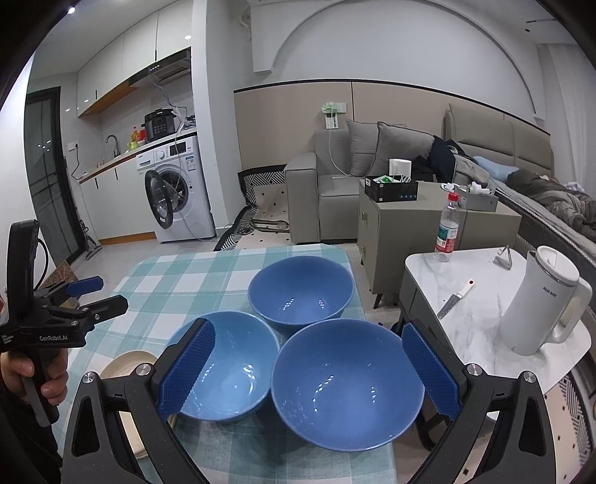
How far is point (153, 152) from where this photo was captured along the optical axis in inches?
52.11

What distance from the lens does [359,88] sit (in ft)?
5.03

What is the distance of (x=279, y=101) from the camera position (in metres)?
1.62

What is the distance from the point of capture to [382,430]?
0.18 meters

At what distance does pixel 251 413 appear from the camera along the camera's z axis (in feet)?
0.68

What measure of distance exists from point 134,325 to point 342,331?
0.46 m

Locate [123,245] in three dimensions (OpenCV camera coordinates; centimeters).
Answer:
(-200.6, -12.8, 186.1)

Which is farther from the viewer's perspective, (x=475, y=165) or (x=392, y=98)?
(x=392, y=98)

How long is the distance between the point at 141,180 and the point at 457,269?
7.065ft

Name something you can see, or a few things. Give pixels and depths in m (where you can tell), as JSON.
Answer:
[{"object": "checked cloth", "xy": [178, 276], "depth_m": 0.548}, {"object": "kettle", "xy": [540, 301]}, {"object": "side table", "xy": [484, 327], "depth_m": 0.420}]

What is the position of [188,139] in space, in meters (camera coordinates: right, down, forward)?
(-0.860, -0.846, 1.305)

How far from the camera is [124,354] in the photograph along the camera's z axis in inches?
10.98

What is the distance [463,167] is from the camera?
3.788 feet

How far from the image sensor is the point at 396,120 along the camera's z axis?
1.66 meters

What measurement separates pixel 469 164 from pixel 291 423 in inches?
65.34

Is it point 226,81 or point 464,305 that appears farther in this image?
point 226,81

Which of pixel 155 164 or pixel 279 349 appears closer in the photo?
pixel 279 349

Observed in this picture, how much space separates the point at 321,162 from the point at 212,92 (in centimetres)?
106.5
